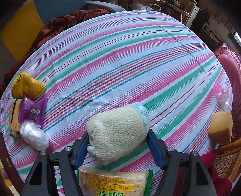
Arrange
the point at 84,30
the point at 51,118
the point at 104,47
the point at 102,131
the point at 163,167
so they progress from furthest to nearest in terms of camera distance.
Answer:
the point at 84,30
the point at 104,47
the point at 51,118
the point at 102,131
the point at 163,167

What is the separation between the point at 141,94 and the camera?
14.0 cm

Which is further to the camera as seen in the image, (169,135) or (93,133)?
(169,135)

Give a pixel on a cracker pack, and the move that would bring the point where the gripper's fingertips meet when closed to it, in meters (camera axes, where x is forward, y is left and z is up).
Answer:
[114, 182], offset (-0.041, 0.006, -0.063)

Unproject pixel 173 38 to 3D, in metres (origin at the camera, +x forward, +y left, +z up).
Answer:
(0.183, -0.161, 0.198)

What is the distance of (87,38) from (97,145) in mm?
238

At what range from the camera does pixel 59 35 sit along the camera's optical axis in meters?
0.19

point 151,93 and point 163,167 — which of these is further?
point 151,93

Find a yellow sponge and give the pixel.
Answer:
(220, 126)

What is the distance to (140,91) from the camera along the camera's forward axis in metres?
0.14

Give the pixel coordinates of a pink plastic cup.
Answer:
(221, 92)

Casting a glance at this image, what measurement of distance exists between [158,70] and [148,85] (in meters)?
0.04

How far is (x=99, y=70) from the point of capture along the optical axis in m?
0.15

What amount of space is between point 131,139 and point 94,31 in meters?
0.26

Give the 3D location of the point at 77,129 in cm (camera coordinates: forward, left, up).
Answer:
(12.8, 6.2, -3.6)

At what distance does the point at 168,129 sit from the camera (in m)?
0.12

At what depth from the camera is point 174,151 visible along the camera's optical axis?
0.217 ft

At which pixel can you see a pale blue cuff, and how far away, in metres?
(142, 114), 0.101 metres

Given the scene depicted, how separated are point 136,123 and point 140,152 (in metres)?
0.06

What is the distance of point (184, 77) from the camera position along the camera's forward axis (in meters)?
0.15

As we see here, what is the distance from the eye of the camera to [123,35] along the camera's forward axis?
17.7 cm
